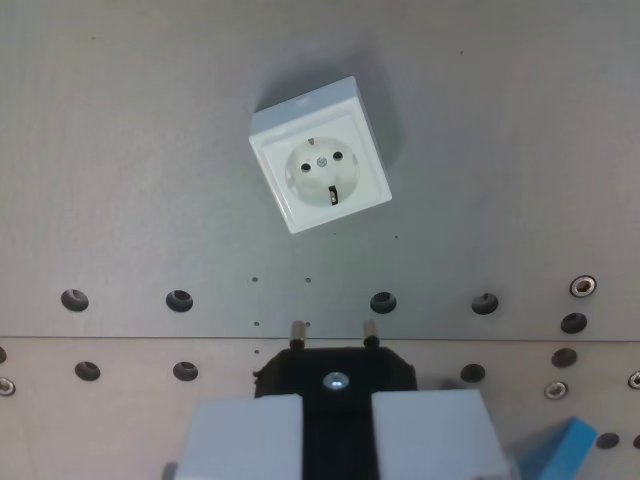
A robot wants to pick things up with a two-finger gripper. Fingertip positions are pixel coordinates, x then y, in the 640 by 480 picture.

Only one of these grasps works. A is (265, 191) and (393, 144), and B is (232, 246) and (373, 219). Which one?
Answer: A

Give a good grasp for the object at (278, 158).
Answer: [[255, 175], [390, 126]]

